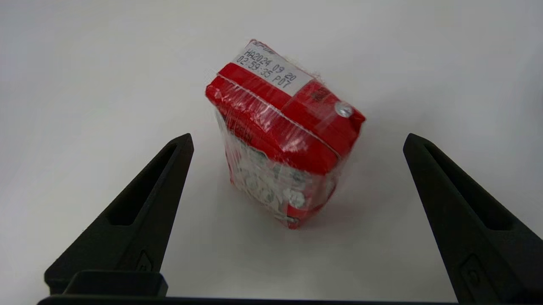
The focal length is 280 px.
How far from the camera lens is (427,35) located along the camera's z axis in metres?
0.24

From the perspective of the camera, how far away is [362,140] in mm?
193

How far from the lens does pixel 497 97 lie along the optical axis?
8.28 inches

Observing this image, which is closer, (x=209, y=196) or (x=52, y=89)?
(x=209, y=196)

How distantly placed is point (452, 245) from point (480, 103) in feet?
0.56

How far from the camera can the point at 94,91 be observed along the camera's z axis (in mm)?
210

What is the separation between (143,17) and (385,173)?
246 millimetres

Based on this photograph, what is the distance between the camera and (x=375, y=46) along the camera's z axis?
0.773 ft

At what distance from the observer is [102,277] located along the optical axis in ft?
0.20

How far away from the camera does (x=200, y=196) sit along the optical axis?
0.570ft

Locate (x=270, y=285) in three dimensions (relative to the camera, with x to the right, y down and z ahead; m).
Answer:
(-0.001, 0.074, 0.151)

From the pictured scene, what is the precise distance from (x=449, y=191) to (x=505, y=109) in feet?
0.56

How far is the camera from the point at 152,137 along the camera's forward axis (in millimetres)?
192

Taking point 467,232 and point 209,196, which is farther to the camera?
point 209,196

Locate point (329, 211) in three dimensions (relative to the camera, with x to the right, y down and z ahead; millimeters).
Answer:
(35, 36, 170)

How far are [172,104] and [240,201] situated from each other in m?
0.09

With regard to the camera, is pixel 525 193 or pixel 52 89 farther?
pixel 52 89
